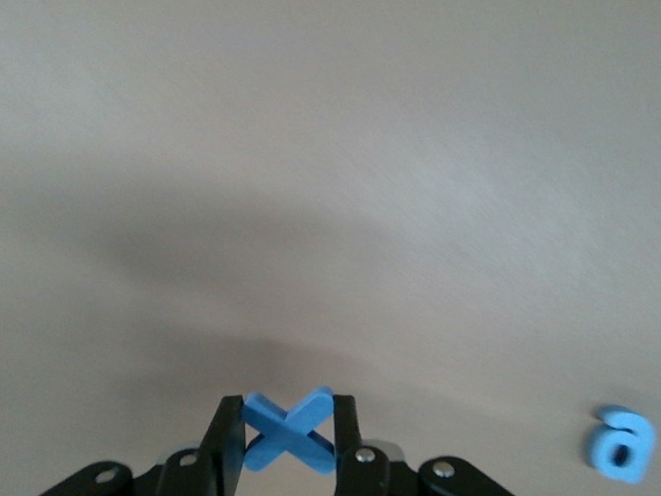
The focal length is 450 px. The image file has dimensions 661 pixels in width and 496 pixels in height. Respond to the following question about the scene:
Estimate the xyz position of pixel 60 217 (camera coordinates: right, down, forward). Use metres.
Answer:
(-0.125, -0.014, 0.204)

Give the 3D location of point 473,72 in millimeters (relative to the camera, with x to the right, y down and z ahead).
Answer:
(63, -77, 199)

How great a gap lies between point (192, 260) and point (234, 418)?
3.45 inches

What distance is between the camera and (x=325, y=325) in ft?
0.680

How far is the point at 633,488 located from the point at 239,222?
0.732ft

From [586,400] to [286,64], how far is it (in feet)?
0.676

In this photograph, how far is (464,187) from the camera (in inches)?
7.99

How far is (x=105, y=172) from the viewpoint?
0.202 m

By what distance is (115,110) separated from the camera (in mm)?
200

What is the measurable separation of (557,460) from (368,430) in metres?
0.090

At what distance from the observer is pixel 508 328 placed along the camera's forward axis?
20.8 centimetres

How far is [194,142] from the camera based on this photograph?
0.661 ft

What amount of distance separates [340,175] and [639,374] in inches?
6.52

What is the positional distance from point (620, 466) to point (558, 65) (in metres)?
0.184

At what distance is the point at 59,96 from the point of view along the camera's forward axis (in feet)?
0.656

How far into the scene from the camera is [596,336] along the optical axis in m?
0.208

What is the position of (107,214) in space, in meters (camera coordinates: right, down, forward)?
(-0.103, -0.016, 0.204)

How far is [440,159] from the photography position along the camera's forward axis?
20.2cm
